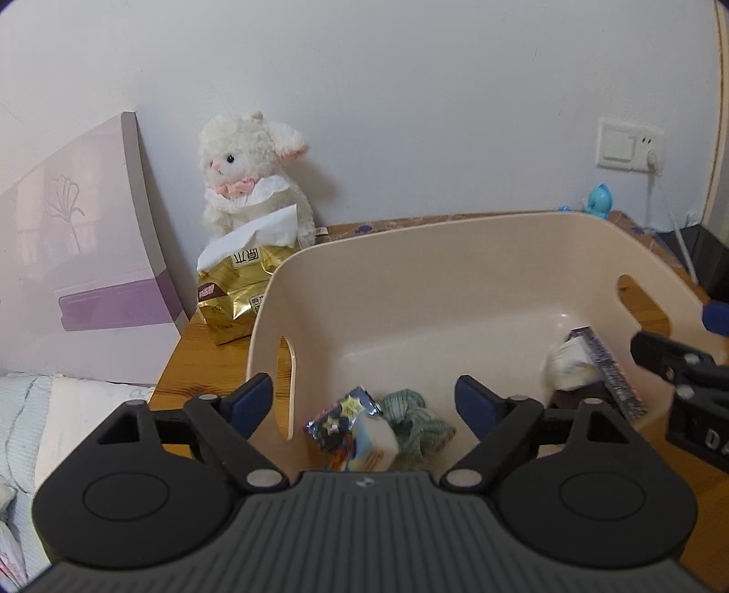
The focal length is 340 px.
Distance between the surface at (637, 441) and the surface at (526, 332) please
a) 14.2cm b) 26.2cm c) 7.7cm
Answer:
b)
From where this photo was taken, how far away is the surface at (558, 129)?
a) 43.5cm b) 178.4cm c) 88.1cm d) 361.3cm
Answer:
a)
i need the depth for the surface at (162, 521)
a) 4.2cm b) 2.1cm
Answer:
a)
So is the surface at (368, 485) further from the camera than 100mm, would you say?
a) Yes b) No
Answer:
b)
